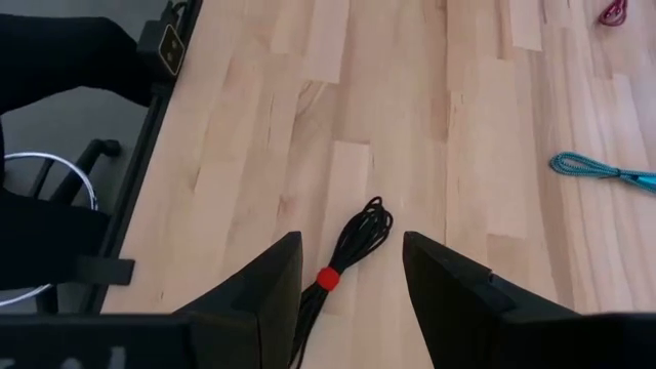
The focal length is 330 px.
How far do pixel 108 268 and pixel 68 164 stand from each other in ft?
3.985

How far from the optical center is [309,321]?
30.7 cm

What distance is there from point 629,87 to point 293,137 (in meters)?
0.459

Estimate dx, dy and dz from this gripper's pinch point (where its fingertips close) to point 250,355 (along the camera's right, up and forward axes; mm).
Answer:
(-22, -8, -57)

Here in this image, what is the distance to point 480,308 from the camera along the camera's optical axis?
64mm

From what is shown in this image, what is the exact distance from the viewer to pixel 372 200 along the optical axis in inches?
13.80

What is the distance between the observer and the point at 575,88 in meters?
0.438

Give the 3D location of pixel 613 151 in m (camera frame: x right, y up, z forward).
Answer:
(0.360, 0.045, 0.411)

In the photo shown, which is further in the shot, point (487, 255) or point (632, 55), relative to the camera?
point (632, 55)

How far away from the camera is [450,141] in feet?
1.304

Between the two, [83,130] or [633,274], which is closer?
[633,274]

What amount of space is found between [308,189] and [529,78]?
1.092ft

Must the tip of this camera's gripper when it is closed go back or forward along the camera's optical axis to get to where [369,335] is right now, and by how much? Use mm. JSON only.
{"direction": "forward", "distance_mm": 212}

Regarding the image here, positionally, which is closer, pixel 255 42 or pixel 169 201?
pixel 169 201

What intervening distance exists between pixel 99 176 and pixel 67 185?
114 mm

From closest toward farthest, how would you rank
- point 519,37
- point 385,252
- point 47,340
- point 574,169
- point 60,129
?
1. point 47,340
2. point 385,252
3. point 574,169
4. point 519,37
5. point 60,129

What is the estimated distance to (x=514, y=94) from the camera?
0.427 meters

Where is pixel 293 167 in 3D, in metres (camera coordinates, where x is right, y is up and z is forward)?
(-0.035, 0.022, 0.371)

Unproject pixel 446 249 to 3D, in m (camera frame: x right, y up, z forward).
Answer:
(0.034, -0.017, 0.093)

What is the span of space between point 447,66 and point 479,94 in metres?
0.056

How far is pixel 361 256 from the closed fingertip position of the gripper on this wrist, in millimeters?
223

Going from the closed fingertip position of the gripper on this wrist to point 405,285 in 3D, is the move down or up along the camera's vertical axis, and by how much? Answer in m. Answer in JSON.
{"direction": "down", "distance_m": 0.082}

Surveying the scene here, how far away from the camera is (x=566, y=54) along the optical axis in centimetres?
45.6

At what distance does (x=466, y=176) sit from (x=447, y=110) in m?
0.089

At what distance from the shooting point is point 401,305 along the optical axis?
1.090 ft

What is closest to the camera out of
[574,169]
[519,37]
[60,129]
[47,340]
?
[47,340]

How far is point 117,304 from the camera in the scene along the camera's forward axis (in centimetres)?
31.2
